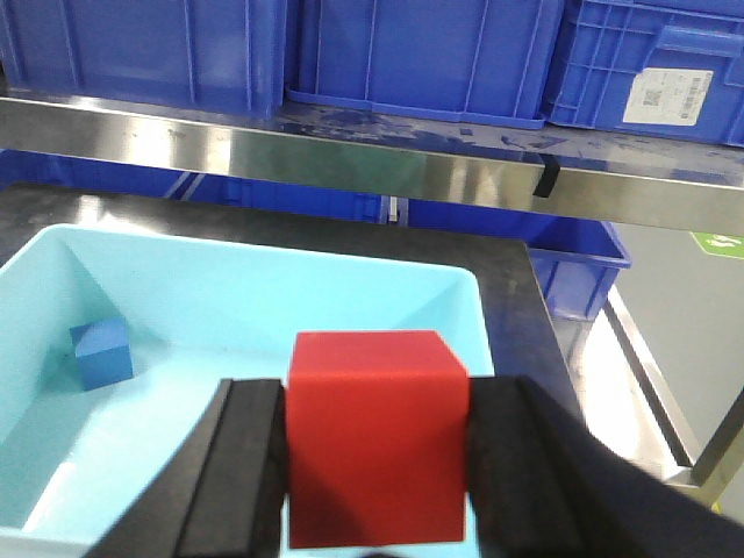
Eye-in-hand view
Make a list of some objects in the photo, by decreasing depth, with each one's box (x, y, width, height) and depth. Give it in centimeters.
blue plastic crate: [0, 150, 192, 46]; 128.7 cm
blue plastic crate: [184, 176, 198, 47]; 125.5 cm
blue plastic crate: [408, 200, 223, 120]; 115.2 cm
blue plastic crate: [545, 0, 199, 146]; 74.4 cm
blue plastic crate: [288, 0, 276, 129]; 73.5 cm
blue plastic crate: [0, 0, 286, 116]; 64.3 cm
light blue tray: [0, 226, 493, 332]; 45.1 cm
blue cube: [70, 317, 64, 74]; 40.6 cm

